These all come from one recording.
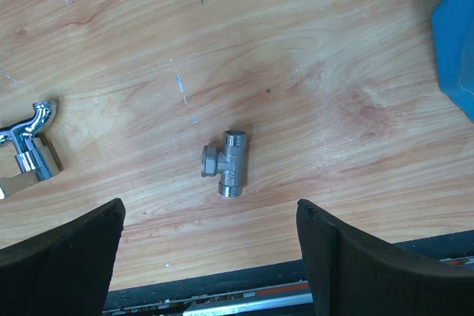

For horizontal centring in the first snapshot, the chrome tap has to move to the right.
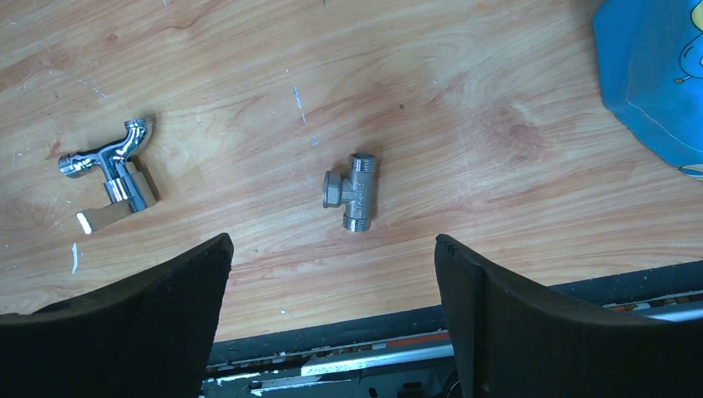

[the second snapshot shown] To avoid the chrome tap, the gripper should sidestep right.
